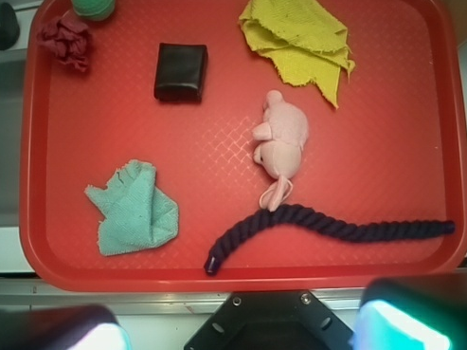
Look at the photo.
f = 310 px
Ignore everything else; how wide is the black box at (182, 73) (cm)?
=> Something like 4.1 cm.
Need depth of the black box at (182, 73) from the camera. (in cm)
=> Estimated at 25.9 cm.
